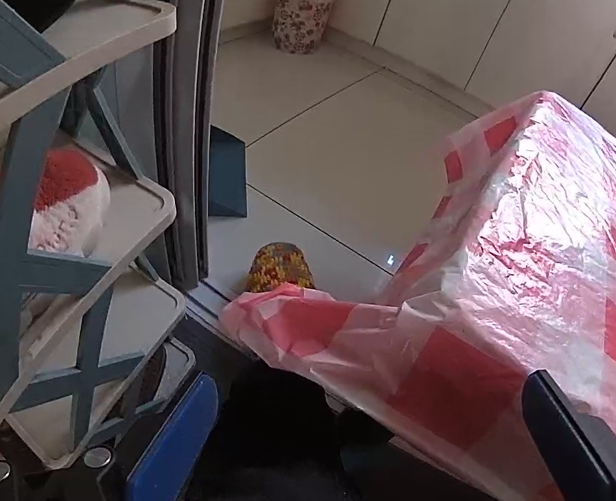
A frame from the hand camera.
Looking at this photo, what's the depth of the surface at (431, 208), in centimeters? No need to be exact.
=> 93 centimeters
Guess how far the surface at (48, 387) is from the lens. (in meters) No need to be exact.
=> 0.24 meters
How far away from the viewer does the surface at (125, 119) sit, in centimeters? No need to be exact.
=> 38 centimeters
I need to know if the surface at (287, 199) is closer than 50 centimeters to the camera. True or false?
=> false
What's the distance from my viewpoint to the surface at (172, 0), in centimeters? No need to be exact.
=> 31 centimeters
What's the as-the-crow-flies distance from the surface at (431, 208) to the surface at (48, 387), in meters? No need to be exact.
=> 0.87 meters
